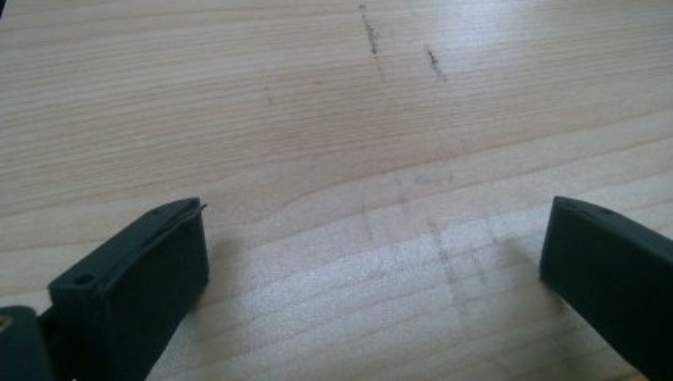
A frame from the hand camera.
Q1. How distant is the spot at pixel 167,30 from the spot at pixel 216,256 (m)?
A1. 0.101 meters

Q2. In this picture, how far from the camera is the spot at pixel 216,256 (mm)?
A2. 105 millimeters

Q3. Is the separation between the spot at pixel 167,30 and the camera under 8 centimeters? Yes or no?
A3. no

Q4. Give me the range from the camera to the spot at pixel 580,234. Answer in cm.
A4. 7.6 centimeters

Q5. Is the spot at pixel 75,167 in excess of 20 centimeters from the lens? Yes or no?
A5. no

